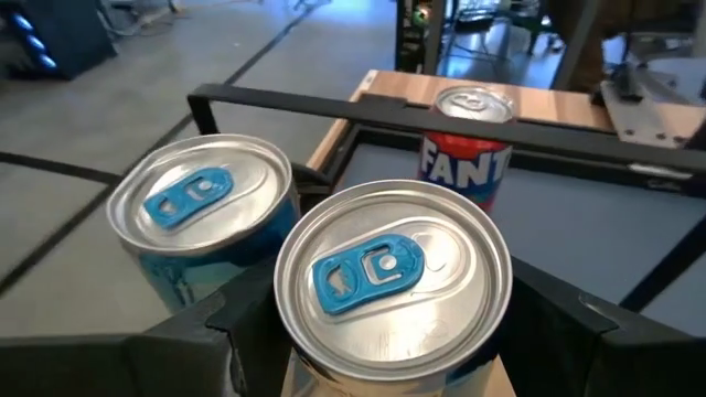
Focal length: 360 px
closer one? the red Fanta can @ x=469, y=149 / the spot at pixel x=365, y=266 spot at pixel x=365, y=266
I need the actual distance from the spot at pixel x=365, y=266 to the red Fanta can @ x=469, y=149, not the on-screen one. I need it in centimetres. 17.7
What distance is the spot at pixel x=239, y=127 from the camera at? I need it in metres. 1.915
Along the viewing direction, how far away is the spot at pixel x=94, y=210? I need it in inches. 57.6
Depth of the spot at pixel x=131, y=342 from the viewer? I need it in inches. 1.5
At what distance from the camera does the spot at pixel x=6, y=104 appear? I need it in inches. 84.9
